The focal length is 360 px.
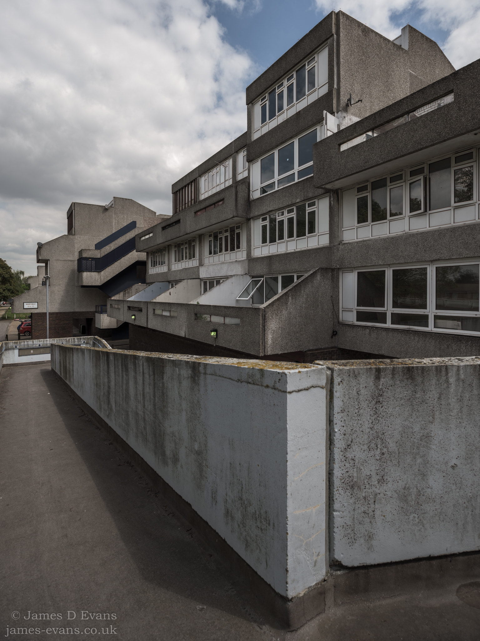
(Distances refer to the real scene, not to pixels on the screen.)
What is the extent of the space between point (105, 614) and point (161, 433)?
200 centimetres

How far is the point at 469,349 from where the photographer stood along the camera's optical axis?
828 centimetres

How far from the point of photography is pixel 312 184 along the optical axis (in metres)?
11.9

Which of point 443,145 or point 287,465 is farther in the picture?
point 443,145

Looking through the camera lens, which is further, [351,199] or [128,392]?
[351,199]

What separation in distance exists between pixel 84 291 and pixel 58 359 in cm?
2173

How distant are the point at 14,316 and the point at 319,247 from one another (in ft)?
240

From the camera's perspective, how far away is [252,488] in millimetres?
3047

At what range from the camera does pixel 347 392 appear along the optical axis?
283 centimetres

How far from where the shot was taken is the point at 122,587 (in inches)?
129

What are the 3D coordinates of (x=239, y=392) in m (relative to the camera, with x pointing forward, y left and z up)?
(3.15, 0.00, -0.63)

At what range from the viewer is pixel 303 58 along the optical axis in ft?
40.2

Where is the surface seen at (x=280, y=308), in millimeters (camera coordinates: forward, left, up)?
(10352, -1162, 357)

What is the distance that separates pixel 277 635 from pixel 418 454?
5.77 ft

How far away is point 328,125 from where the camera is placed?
36.4 feet

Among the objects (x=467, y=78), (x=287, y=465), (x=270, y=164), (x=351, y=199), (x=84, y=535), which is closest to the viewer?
(x=287, y=465)

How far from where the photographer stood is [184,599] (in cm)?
310

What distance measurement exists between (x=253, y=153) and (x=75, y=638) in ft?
49.9

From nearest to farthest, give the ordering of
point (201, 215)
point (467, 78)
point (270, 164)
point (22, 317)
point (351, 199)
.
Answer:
point (467, 78) < point (351, 199) < point (270, 164) < point (201, 215) < point (22, 317)

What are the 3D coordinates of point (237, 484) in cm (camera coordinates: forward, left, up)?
(324, 2, -148)

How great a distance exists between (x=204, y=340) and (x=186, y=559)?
991 cm

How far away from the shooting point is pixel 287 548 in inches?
105

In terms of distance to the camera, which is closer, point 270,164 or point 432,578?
point 432,578
